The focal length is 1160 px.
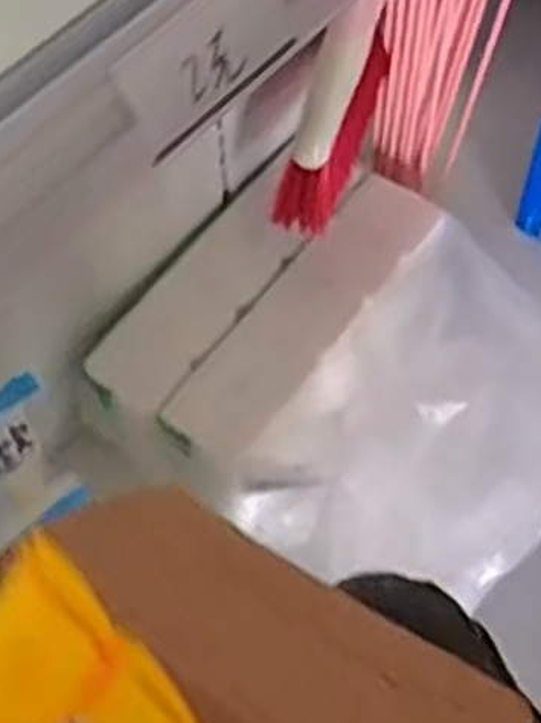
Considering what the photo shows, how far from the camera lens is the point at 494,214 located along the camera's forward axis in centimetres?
130.2

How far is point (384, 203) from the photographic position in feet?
3.81

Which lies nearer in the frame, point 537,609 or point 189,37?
point 189,37

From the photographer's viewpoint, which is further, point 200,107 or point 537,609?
point 537,609

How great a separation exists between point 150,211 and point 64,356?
152 millimetres

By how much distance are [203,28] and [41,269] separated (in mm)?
674

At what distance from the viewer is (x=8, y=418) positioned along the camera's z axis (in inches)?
37.00

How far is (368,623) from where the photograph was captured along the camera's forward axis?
1.731 ft

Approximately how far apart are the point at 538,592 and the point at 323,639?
118.4 cm

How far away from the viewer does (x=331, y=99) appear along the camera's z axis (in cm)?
100.2

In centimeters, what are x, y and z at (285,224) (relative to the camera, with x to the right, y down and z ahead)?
(1.4, -12.6, 106.0)

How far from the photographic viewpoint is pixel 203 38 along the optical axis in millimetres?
356

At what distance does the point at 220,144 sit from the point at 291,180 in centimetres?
11.8

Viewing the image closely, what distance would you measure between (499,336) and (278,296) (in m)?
0.21

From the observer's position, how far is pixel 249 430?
103.8cm

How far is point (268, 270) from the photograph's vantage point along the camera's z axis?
3.537ft

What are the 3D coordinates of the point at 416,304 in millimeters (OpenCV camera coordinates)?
(137, -55, 1099)

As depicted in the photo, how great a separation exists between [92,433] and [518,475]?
394 millimetres

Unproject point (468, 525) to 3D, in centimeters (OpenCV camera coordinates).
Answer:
(15.7, 12.8, 95.6)

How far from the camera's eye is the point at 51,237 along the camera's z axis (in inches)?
39.48
